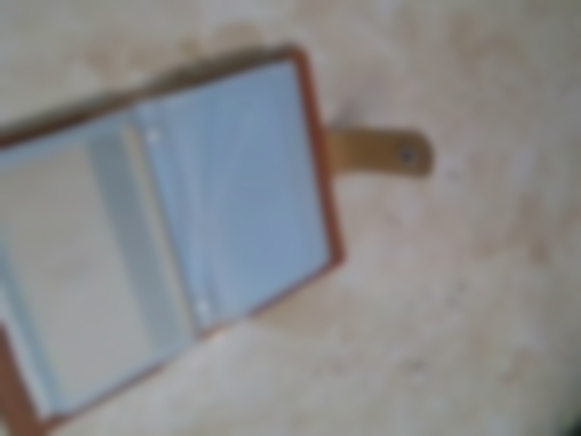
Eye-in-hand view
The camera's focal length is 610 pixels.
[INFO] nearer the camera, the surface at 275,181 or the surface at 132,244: The surface at 132,244
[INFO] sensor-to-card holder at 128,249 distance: 8.6in
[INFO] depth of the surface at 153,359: 9.1in
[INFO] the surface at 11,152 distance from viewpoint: 7.5in
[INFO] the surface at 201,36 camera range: 9.1in
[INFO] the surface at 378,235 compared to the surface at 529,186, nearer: The surface at 378,235
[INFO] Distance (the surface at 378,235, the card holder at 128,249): 5.5in
